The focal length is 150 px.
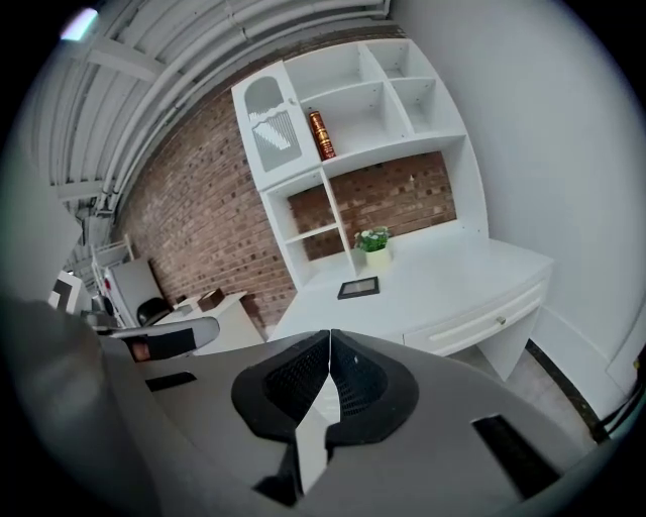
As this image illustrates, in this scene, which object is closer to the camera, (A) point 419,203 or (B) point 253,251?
(A) point 419,203

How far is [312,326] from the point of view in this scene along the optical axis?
0.443 meters

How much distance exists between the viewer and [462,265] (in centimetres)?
45.4

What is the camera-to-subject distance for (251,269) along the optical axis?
108.3 centimetres

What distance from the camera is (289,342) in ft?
0.270

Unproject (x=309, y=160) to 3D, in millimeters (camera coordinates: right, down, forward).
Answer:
(-82, -385, 538)

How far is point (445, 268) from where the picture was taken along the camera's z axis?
48.4 cm

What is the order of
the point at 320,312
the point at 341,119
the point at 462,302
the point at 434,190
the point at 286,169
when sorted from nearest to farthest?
the point at 462,302 < the point at 320,312 < the point at 286,169 < the point at 341,119 < the point at 434,190

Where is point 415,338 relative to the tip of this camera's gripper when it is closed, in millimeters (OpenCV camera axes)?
(213, 143, 209)

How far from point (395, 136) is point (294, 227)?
2.327 feet

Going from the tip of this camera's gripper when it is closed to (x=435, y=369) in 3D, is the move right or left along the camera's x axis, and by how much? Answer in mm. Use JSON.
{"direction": "right", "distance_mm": 52}

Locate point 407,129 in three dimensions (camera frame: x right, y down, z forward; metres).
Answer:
(0.316, -0.525, 0.475)

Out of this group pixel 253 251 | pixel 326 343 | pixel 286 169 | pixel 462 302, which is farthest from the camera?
pixel 253 251

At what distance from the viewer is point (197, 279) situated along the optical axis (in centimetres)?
120.1

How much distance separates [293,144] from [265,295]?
1037mm

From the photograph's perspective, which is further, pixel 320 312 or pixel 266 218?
pixel 266 218

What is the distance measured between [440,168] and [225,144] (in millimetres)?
1469

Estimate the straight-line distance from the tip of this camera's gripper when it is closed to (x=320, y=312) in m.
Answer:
0.419

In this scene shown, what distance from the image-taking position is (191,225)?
1047 mm

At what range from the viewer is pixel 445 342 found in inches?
12.36

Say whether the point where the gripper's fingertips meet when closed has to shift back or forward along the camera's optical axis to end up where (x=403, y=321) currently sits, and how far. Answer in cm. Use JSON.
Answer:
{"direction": "forward", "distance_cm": 23.9}

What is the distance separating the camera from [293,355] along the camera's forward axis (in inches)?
2.55

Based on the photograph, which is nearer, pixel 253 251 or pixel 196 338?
pixel 196 338

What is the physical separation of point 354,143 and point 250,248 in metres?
0.962

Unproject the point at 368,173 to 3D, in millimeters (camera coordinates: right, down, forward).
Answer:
(225, -493, 807)

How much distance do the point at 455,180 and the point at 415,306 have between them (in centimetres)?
77.0

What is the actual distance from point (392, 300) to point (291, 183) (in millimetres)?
595
